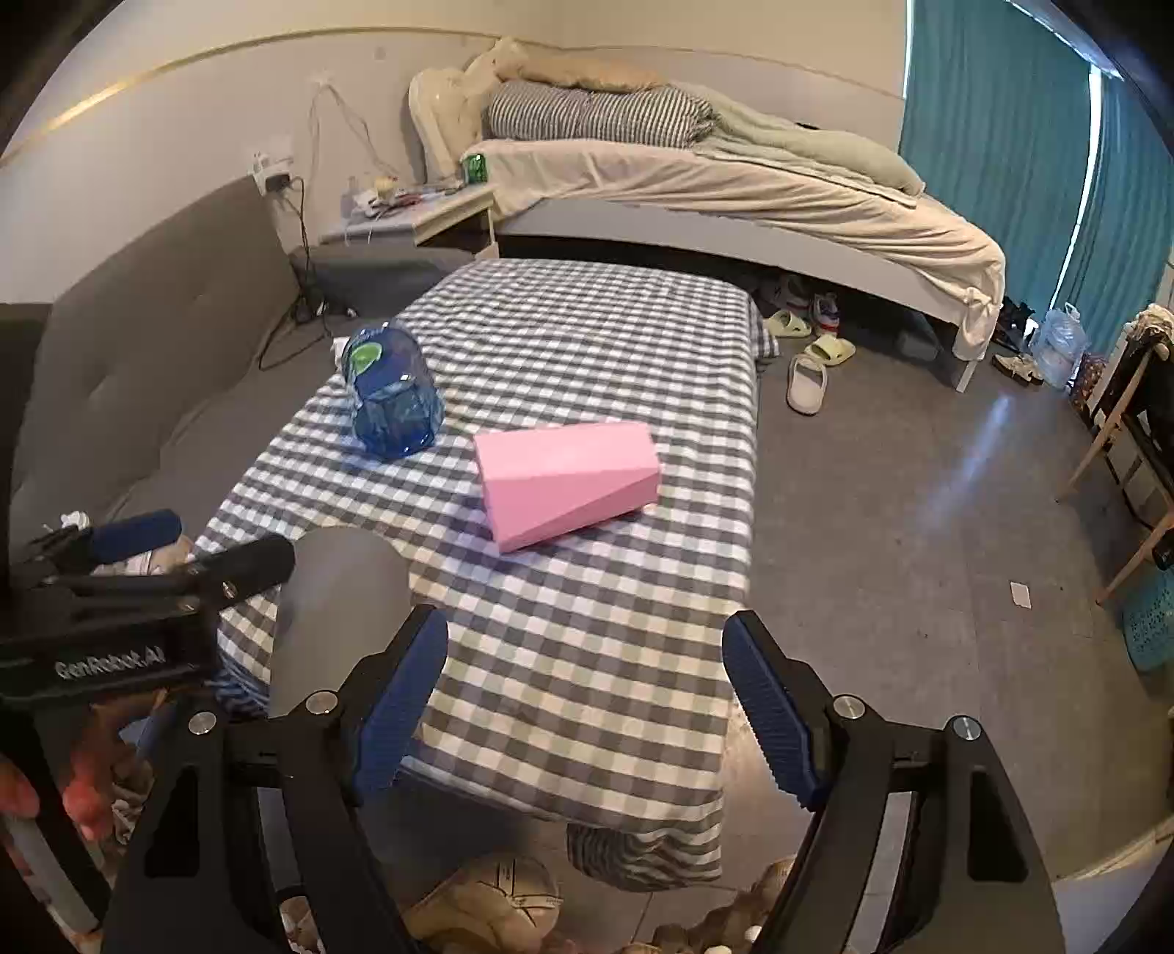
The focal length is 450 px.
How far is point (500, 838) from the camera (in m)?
0.532
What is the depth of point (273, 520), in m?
0.279
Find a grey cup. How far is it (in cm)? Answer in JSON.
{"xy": [334, 608], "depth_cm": 17.2}
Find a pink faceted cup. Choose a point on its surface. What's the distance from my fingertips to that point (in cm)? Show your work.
Where the fingertips would meet: pixel (590, 617), depth ≈ 12.9 cm
Pink faceted cup: pixel (568, 479), depth ≈ 23.4 cm
Ahead = object depth − fingertip depth = 23.4 − 12.9 = 10.5 cm
Right of the fingertips ≈ -1.1 cm
Down from the fingertips ≈ -4.3 cm
Total distance = √(ahead² + right² + down²) = √(10.5² + (-1.1)² + (-4.3)²) = 11.4 cm
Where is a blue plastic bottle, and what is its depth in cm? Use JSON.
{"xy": [389, 392], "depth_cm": 27.9}
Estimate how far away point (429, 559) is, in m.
0.260
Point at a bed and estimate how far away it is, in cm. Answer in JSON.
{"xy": [734, 190], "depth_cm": 113.5}
